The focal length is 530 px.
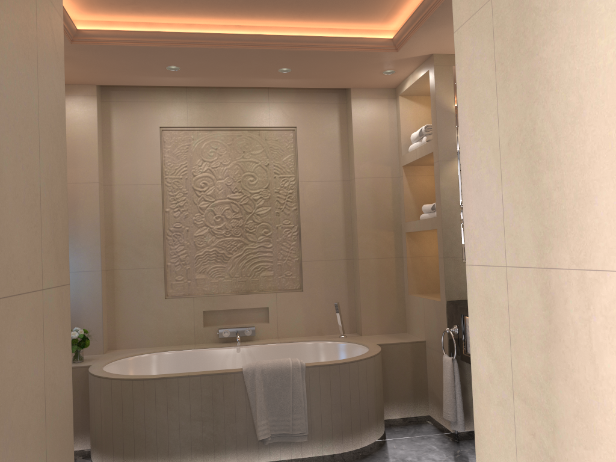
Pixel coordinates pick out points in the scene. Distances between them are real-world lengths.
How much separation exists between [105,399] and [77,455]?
56 cm

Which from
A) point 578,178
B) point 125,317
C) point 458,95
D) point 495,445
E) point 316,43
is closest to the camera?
point 578,178

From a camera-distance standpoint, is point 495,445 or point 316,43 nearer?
point 495,445

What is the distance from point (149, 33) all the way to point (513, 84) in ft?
8.52

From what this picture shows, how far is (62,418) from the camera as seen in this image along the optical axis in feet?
3.82

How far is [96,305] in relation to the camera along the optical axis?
151 inches

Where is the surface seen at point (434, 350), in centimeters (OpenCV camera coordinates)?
(88, 83, 371)

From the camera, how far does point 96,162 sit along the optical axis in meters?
3.88

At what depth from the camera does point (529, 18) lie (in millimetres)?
1114

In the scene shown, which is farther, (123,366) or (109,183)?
(109,183)

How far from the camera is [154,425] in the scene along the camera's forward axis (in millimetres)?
3012

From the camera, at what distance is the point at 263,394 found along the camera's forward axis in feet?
9.98

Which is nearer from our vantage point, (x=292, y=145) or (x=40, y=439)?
(x=40, y=439)

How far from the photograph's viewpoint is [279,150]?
4.30 metres

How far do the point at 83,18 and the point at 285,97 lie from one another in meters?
1.62

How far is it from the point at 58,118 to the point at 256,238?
3.05 metres

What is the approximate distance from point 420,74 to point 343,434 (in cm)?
247

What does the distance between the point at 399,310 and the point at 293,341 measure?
0.88m

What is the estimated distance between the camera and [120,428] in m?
3.04

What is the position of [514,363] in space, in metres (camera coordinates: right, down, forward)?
(0.47, 0.30, 1.22)

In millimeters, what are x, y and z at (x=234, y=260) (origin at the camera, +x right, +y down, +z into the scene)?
(-580, 234, 4200)

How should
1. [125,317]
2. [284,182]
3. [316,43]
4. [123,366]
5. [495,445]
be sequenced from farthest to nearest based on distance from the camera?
[284,182], [125,317], [123,366], [316,43], [495,445]

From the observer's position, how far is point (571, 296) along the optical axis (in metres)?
1.01
